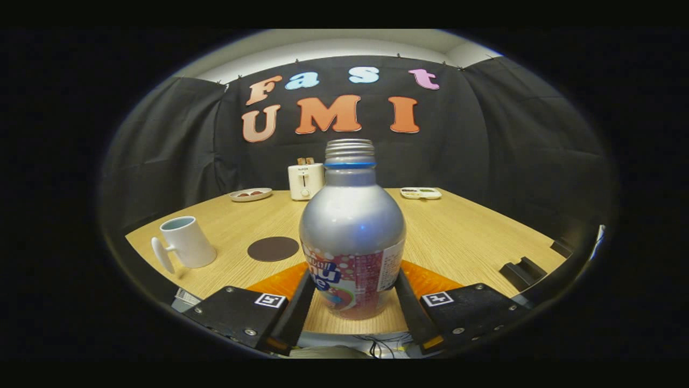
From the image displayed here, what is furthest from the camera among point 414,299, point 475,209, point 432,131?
point 432,131

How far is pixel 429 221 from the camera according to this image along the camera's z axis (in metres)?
0.401

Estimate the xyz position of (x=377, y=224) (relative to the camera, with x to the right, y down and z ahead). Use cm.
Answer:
(1.5, 1.7, 9.0)

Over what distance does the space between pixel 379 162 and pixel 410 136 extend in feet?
0.795

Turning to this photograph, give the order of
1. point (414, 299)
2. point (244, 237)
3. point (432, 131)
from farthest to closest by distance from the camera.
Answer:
point (432, 131), point (244, 237), point (414, 299)

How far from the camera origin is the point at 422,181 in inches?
34.41

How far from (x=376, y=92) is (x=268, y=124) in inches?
26.92

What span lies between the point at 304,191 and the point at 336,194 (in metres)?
0.602

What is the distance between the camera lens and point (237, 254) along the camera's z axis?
0.255 m

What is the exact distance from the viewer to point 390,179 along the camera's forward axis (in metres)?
0.895

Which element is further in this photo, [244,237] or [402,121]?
[402,121]

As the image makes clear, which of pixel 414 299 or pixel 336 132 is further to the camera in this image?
pixel 336 132

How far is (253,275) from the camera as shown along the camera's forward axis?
0.661 ft

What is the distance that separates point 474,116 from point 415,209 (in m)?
0.862

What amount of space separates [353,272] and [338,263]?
0.012 meters

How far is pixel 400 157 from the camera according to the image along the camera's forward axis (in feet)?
2.831

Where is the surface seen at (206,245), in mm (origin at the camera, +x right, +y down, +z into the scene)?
(-248, 97, 209)

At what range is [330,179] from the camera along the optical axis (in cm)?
10.2

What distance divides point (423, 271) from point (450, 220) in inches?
13.59

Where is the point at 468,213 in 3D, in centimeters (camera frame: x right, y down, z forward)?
(35.9, 5.7, 43.4)

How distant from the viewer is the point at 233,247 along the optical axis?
0.277 meters

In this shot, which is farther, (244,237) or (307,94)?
(307,94)

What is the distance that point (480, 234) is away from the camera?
28.9cm
